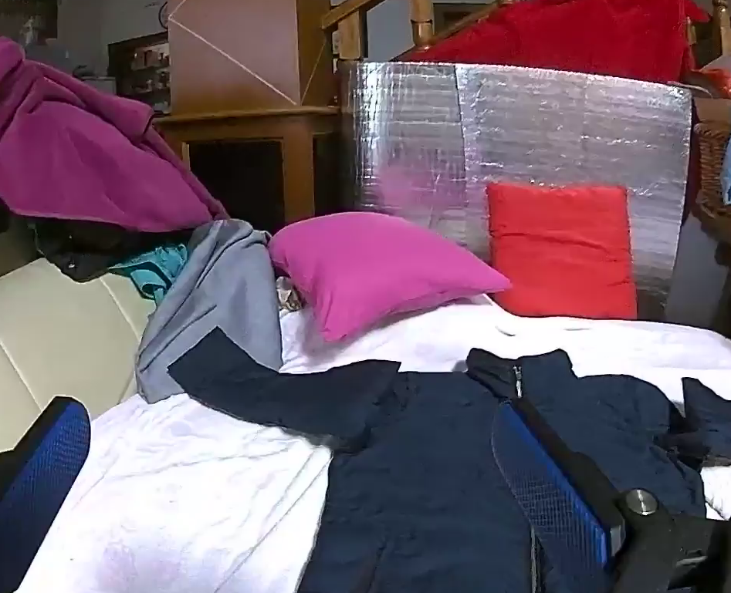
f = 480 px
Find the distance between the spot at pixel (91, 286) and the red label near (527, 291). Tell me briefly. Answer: I can't find the red label in this picture.
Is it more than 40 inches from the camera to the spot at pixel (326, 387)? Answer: no
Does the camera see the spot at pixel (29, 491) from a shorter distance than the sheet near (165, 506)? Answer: yes
